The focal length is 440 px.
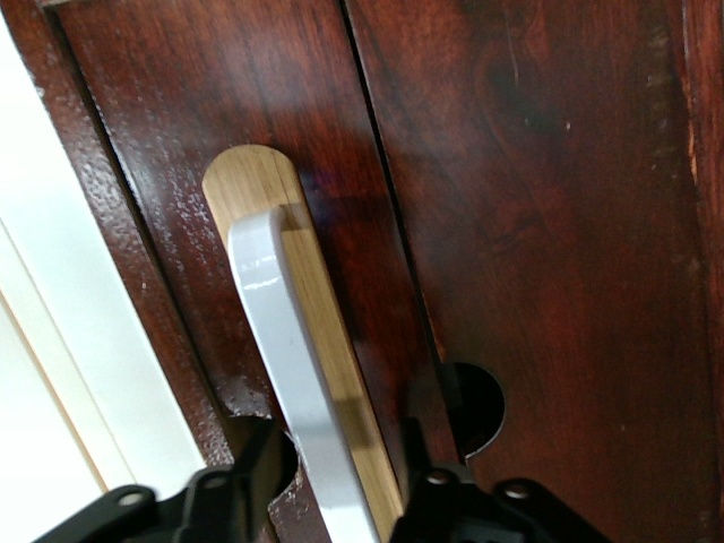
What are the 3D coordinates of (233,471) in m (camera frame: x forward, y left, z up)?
(0.119, 0.036, -0.053)

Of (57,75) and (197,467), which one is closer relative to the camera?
(57,75)

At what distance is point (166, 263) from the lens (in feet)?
0.477

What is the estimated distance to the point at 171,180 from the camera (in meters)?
0.138

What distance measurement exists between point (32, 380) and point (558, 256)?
19.0 cm

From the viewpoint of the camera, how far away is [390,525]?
165 mm

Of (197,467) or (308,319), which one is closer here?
(308,319)

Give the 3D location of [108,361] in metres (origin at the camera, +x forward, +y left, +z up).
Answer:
(0.154, 0.091, -0.029)

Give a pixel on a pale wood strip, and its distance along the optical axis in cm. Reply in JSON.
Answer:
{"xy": [296, 242], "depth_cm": 13.6}

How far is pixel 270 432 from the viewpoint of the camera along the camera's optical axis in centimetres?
15.0

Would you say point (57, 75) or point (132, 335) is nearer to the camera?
point (57, 75)

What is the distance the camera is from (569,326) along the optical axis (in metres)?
0.158

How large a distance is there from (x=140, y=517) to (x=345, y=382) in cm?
6.9

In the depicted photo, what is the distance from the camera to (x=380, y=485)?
0.526 feet

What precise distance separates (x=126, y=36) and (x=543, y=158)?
0.131 m

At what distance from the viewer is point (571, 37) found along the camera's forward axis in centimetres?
13.2

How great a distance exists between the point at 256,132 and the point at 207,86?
1.9cm

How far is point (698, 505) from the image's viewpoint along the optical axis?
0.598 ft
